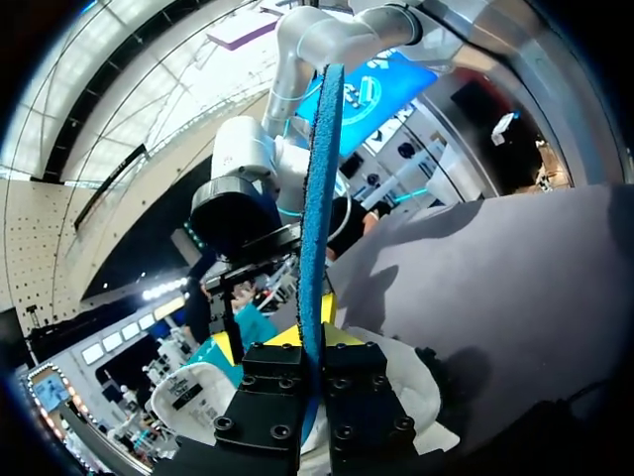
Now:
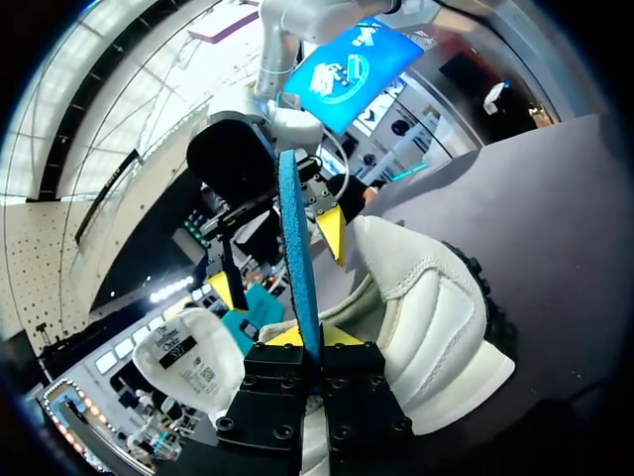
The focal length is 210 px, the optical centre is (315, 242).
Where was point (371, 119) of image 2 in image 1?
[379, 139]
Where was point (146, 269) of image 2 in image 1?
[141, 265]
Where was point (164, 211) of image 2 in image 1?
[165, 210]
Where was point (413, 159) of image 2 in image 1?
[417, 184]
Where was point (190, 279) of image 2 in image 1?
[184, 280]
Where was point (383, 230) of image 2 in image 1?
moved
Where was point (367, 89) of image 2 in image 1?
[377, 113]
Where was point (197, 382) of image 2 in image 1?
[203, 419]
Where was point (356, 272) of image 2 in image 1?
[347, 310]
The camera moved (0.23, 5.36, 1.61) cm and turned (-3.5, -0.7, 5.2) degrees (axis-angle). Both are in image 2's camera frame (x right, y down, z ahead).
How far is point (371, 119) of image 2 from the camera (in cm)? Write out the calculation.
Same point in image 1: (379, 139)
Lens distortion: too large to triangulate
Depth ≈ 346.8 cm
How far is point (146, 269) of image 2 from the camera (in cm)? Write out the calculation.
Same point in image 1: (141, 265)
Lens distortion: too large to triangulate
Depth ≈ 476.0 cm
